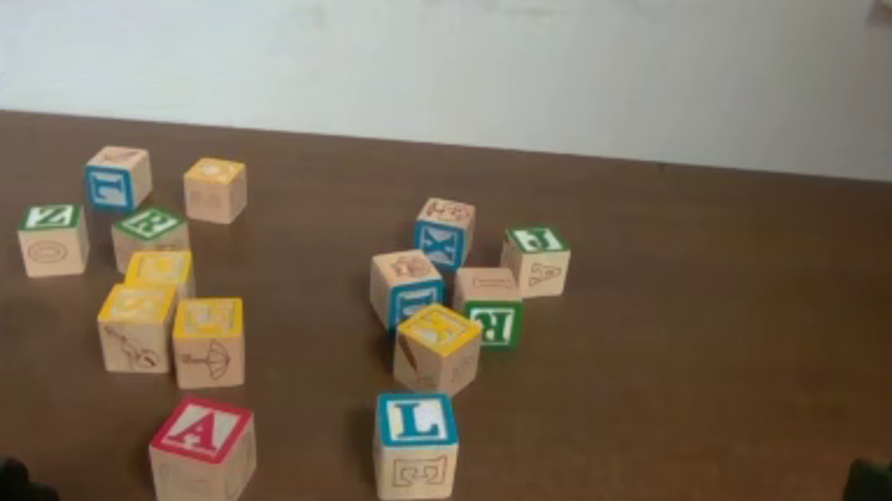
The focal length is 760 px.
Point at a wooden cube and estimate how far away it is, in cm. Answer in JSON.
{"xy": [206, 453], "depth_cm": 28.0}
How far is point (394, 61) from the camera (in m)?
0.603
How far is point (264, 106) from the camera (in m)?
0.624
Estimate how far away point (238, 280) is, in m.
0.434
